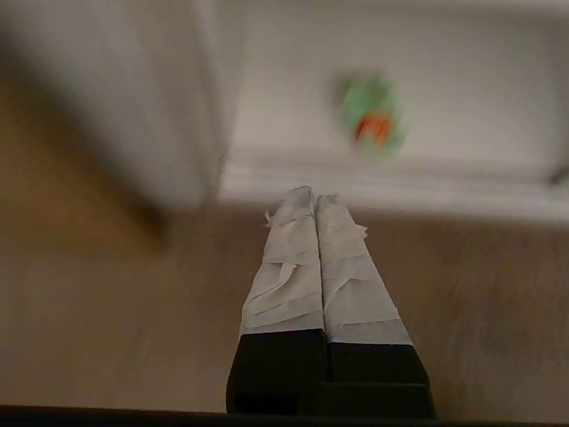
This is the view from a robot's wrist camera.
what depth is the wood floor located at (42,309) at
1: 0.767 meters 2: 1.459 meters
1
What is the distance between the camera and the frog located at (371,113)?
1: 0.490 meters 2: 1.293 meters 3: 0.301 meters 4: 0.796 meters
4
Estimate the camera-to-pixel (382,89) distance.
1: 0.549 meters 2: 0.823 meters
2
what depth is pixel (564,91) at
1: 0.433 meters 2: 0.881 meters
2
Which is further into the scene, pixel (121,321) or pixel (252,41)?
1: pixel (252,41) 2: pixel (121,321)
1
